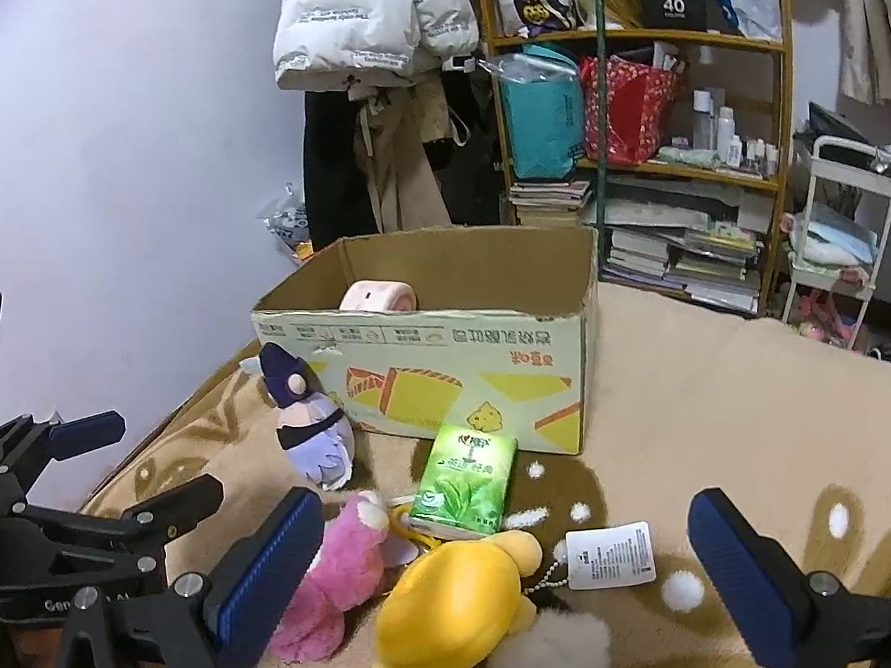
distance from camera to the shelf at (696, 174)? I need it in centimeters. 83.3cm
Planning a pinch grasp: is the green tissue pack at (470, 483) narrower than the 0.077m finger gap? yep
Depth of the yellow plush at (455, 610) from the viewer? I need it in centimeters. 17.3cm
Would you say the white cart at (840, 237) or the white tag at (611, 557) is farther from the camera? the white cart
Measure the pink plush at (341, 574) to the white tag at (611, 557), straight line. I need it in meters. 0.153m
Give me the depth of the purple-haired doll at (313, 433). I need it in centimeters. 26.8cm
